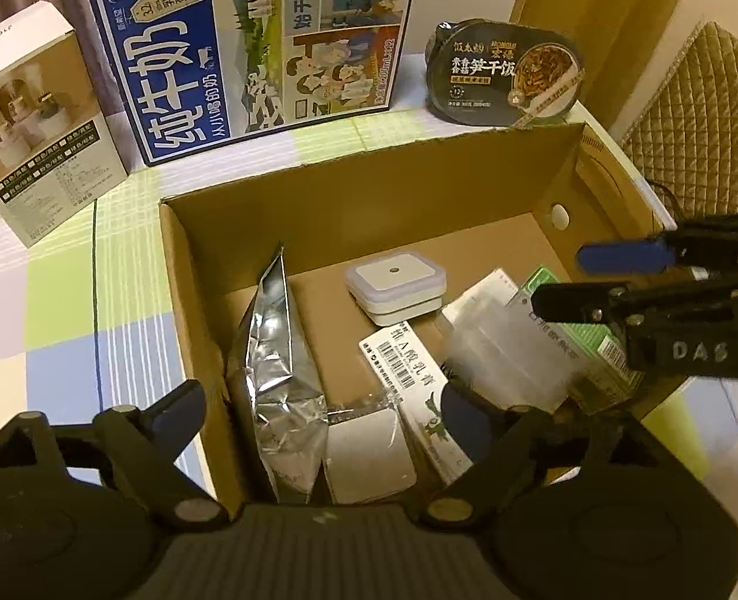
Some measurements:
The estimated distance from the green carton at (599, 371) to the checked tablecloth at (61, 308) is 0.43 metres.
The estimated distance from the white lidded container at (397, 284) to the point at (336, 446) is 0.12 metres.
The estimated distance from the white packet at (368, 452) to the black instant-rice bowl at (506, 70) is 0.41 metres.
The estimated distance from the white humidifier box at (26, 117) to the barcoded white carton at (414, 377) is 0.36 metres.
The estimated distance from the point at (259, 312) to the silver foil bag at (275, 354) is 0.03 metres.
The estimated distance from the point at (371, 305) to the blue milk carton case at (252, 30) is 0.25 metres.
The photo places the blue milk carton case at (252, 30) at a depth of 0.30 metres.
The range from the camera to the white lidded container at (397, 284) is 0.30 metres.
